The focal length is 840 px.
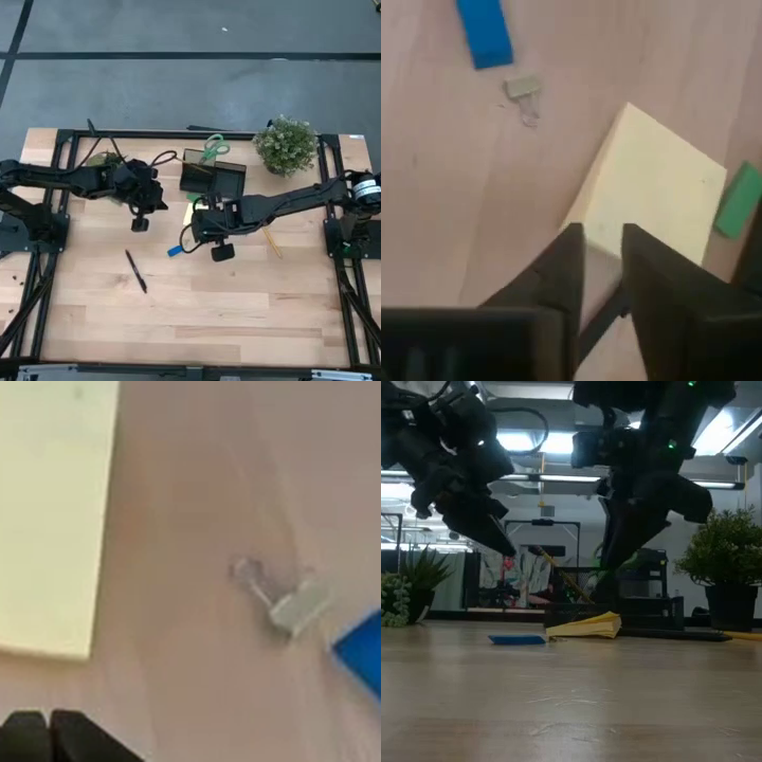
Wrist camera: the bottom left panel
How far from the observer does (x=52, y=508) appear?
0.219m

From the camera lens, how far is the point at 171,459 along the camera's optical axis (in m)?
0.248

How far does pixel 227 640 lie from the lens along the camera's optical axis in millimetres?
225

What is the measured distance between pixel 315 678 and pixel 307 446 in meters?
0.071

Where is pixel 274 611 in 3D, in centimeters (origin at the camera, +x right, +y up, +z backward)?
(2.0, -1.0, -22.6)

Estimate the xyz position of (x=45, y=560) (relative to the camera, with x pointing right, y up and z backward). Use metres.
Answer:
(-0.038, 0.003, -0.215)

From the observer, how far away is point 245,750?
0.212 meters

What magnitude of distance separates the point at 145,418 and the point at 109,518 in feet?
0.118

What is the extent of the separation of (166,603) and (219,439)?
0.056 meters

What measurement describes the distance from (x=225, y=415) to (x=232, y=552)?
0.045 m

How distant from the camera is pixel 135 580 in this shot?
22.9 cm

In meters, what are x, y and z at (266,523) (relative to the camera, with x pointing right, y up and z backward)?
(0.019, 0.013, -0.243)

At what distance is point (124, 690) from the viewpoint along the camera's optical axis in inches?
8.42

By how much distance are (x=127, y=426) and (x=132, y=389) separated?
0.53 inches

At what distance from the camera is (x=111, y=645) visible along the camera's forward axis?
0.219 m

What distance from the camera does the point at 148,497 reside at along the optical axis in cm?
24.1

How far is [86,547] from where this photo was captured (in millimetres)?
217
